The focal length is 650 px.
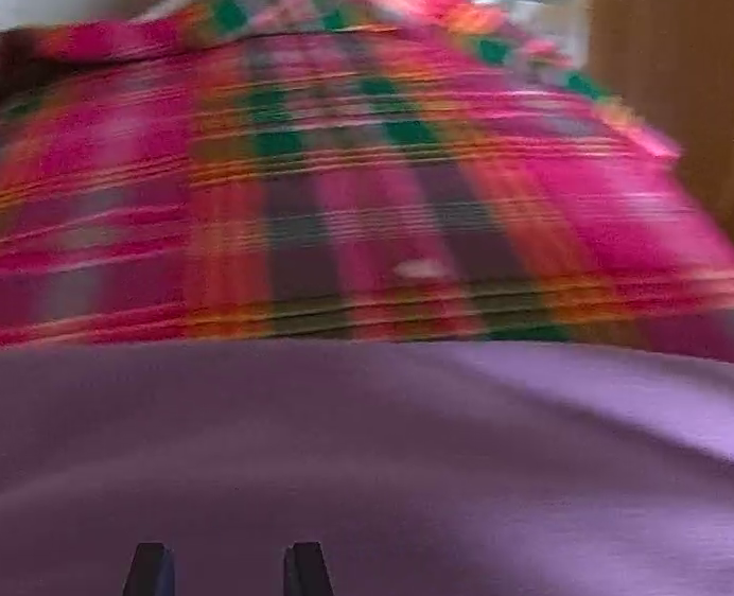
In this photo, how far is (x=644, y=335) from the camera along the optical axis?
0.803 ft

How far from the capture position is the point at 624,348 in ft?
0.780

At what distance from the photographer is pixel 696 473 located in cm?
17.8

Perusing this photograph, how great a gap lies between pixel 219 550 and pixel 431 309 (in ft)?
0.439

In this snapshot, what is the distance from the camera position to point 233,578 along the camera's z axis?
0.484 feet

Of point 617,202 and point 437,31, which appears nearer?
point 617,202

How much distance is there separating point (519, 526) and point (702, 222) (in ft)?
0.787

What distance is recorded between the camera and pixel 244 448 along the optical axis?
18.2 cm

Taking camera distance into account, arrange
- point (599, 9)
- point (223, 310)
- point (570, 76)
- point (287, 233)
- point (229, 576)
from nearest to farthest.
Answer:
point (229, 576) → point (223, 310) → point (287, 233) → point (570, 76) → point (599, 9)

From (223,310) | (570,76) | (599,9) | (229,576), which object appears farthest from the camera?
(599,9)

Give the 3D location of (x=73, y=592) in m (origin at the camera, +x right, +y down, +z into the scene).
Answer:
(-0.073, 0.075, 0.142)

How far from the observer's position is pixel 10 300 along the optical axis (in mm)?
267

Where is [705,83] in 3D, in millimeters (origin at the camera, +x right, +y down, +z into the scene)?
(798, -510, 1313)

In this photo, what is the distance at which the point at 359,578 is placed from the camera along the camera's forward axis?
5.85 inches

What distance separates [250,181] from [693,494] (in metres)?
0.262

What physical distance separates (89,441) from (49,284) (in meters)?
0.122

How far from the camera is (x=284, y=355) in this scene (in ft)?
0.690

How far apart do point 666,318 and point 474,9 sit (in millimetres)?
389

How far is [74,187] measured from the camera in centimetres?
35.3

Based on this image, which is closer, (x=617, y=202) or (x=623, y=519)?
(x=623, y=519)

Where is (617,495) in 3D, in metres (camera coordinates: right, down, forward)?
(0.073, 0.053, 0.171)

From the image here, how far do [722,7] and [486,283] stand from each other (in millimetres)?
1323

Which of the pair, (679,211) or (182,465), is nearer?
(182,465)
